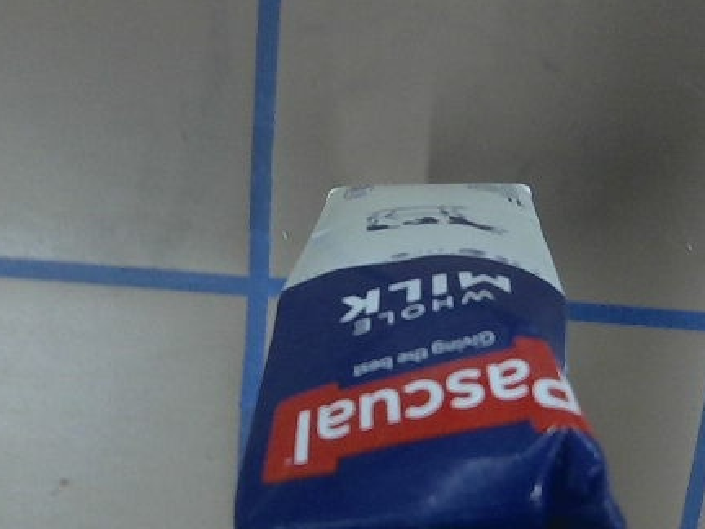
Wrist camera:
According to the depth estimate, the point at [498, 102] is 14.0 inches from the camera.
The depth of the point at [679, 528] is 15.5 inches.
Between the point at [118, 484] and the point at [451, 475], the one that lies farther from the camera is the point at [118, 484].
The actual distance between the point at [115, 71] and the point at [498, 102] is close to 7.0 inches.
